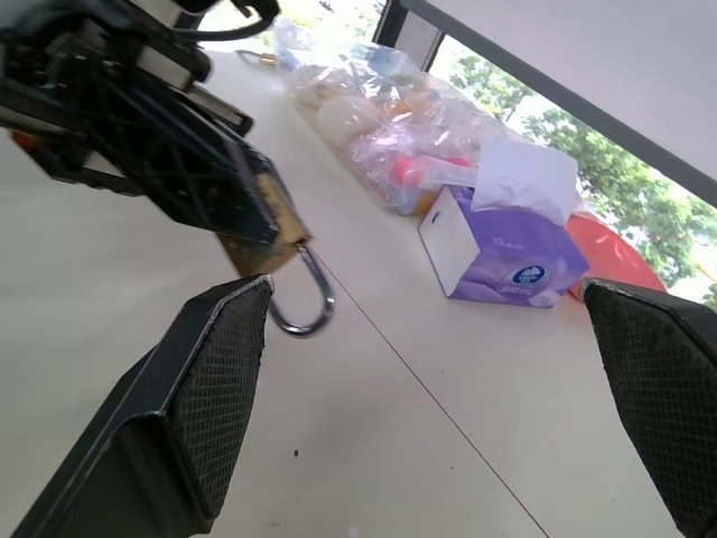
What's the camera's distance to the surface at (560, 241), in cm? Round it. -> approx. 40cm
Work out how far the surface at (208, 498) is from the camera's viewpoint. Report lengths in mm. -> approx. 67mm
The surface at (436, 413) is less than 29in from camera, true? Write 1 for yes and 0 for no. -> 1
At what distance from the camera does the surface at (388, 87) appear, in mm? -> approx. 541mm
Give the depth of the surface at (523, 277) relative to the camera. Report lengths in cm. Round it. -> approx. 41cm
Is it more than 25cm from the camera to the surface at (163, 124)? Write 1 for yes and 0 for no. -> 0
